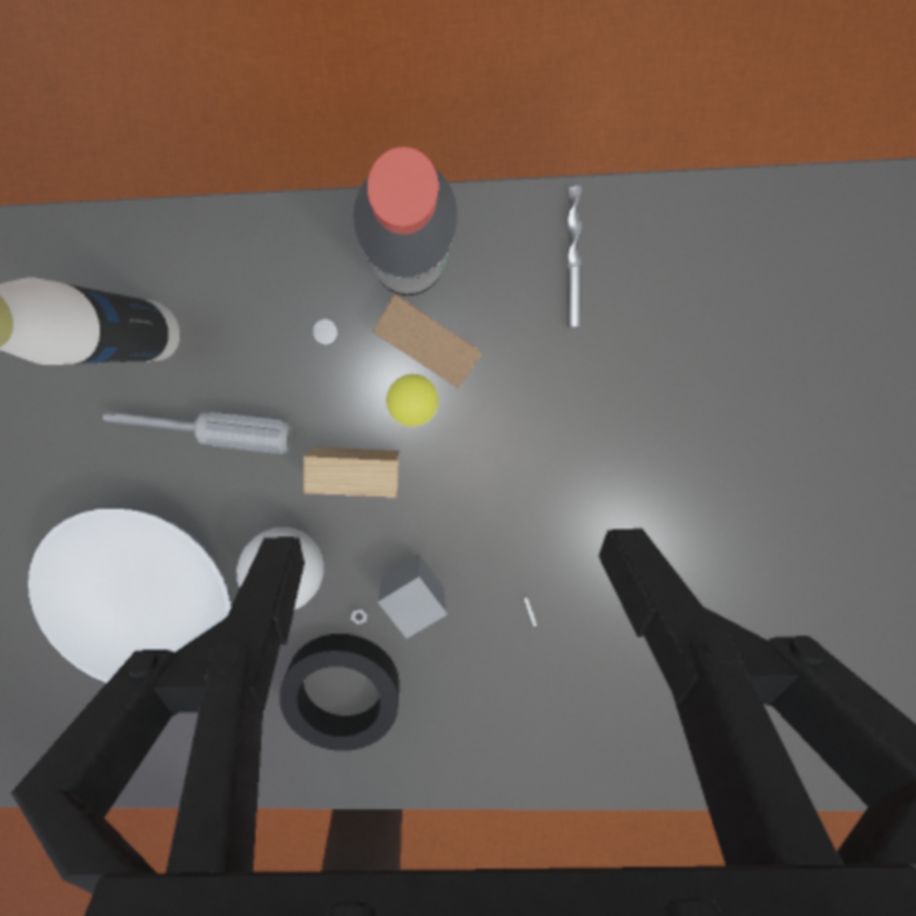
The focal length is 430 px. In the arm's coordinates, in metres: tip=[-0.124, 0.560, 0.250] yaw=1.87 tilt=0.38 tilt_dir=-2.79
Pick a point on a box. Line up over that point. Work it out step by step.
Box: pixel (426, 340)
Where the gripper would land: (428, 417)
Offset right in the picture ~ 0.000 m
Offset up in the picture ~ 0.055 m
Picture right, in the arm's axes = (cos(yaw), sin(yaw)) = (cos(1.87), sin(1.87)) = (-0.295, 0.956)
Picture up, in the arm's axes = (-sin(yaw), cos(yaw)) = (-0.956, -0.295)
Move = offset right * picture right + offset up * picture up = 0.000 * (-0.295, 0.956) + 0.055 * (-0.956, -0.295) = (-0.053, -0.016) m
Goal = tip + move = (-0.124, 0.560) + (-0.053, -0.016) = (-0.177, 0.544) m
Length of the move = sqrt((-0.053)**2 + (-0.016)**2) = 0.055 m
Lined up already (within 0.02 m)? 0.055 >= 0.02, so no
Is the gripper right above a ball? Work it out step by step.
Ball: pixel (413, 399)
Where the gripper would land: (428, 417)
Offset right in the picture ~ -0.011 m
Offset up in the picture ~ 0.015 m
Picture right, in the arm's axes = (cos(yaw), sin(yaw)) = (cos(1.87), sin(1.87)) = (-0.295, 0.956)
Picture up, in the arm's axes = (-sin(yaw), cos(yaw)) = (-0.956, -0.295)
Move = offset right * picture right + offset up * picture up = -0.011 * (-0.295, 0.956) + 0.015 * (-0.956, -0.295) = (-0.011, -0.015) m
Goal = tip + move = (-0.124, 0.560) + (-0.011, -0.015) = (-0.135, 0.545) m
Length of the move = sqrt((-0.011)**2 + (-0.015)**2) = 0.019 m
Lined up (within 0.02 m)? 0.019 < 0.02, so yes
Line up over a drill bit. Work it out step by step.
Drill bit: pixel (573, 260)
Where the gripper would land: (428, 417)
Offset right in the picture ~ 0.106 m
Offset up in the picture ~ 0.107 m
Picture right, in the arm's axes = (cos(yaw), sin(yaw)) = (cos(1.87), sin(1.87)) = (-0.295, 0.956)
Picture up, in the arm's axes = (-sin(yaw), cos(yaw)) = (-0.956, -0.295)
Move = offset right * picture right + offset up * picture up = 0.106 * (-0.295, 0.956) + 0.107 * (-0.956, -0.295) = (-0.134, 0.070) m
Goal = tip + move = (-0.124, 0.560) + (-0.134, 0.070) = (-0.258, 0.630) m
Length of the move = sqrt((-0.134)**2 + 0.070**2) = 0.151 m
Lined up already (within 0.02 m)? 0.151 >= 0.02, so no
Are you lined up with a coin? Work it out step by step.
Coin: pixel (325, 331)
Where the gripper would land: (428, 417)
Offset right in the picture ~ -0.077 m
Offset up in the picture ~ 0.066 m
Picture right, in the arm's axes = (cos(yaw), sin(yaw)) = (cos(1.87), sin(1.87)) = (-0.295, 0.956)
Picture up, in the arm's axes = (-sin(yaw), cos(yaw)) = (-0.956, -0.295)
Move = offset right * picture right + offset up * picture up = -0.077 * (-0.295, 0.956) + 0.066 * (-0.956, -0.295) = (-0.040, -0.093) m
Goal = tip + move = (-0.124, 0.560) + (-0.040, -0.093) = (-0.164, 0.467) m
Length of the move = sqrt((-0.040)**2 + (-0.093)**2) = 0.101 m
Lined up (within 0.02 m)? 0.101 >= 0.02, so no
